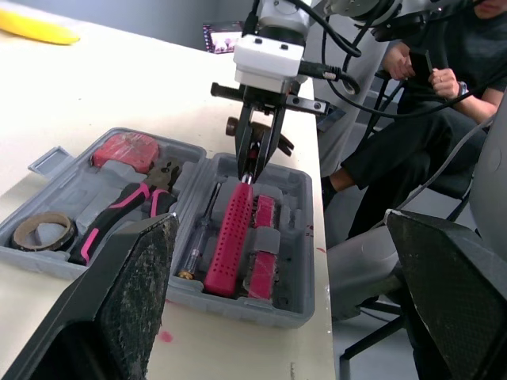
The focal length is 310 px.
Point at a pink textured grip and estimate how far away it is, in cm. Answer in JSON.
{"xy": [223, 273], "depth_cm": 23.8}
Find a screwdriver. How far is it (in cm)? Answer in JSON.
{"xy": [187, 272], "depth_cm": 23.4}
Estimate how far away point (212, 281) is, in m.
0.231
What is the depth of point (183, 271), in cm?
23.4
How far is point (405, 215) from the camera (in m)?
0.093
